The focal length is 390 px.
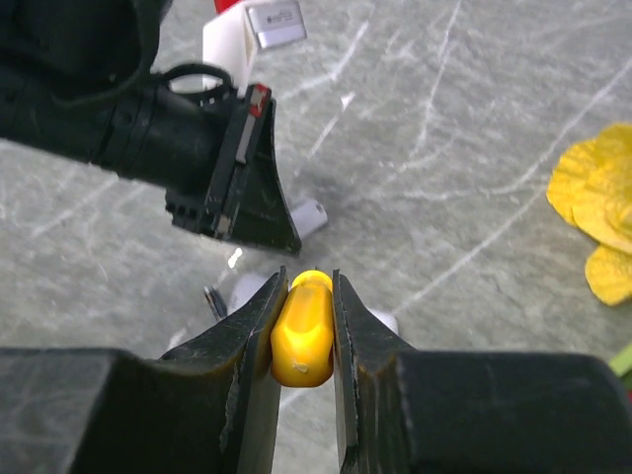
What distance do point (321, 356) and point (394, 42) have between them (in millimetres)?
450

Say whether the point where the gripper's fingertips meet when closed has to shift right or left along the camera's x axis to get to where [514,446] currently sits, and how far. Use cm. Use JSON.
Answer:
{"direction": "right", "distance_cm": 2.0}

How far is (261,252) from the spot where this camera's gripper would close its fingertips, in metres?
0.22

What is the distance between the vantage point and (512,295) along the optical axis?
13.11 inches

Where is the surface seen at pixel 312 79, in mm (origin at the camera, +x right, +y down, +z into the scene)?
(-12, -178, 443)

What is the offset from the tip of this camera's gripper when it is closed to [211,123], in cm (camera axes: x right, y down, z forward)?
(-6.1, -8.4, 8.0)

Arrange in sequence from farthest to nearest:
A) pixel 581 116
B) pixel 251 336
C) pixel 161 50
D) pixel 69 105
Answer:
pixel 161 50
pixel 581 116
pixel 69 105
pixel 251 336

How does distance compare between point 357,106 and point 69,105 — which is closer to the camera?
point 69,105

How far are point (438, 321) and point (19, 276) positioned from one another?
39.6cm

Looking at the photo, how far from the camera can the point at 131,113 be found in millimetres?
199

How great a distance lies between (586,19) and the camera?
0.45 metres

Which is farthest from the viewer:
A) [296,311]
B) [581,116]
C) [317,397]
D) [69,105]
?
[581,116]

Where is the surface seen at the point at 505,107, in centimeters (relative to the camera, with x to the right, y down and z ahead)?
(19.4, -13.6, 41.1)

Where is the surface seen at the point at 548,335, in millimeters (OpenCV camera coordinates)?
(186, 83, 318)

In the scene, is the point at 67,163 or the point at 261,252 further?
the point at 67,163

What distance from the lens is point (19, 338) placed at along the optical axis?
34.8 cm

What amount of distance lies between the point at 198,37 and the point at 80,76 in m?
0.37

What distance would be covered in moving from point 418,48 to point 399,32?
0.115ft

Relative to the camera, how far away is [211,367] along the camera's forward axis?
63 mm

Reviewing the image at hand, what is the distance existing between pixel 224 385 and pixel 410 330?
0.928ft

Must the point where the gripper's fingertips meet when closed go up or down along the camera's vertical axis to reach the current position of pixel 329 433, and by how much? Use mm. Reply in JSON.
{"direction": "down", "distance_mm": 136}

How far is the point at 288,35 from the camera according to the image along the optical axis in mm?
241

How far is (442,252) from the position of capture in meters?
0.35

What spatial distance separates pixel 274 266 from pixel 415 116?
21.9 centimetres

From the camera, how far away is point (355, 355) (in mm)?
77

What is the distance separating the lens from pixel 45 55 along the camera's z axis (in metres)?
0.16
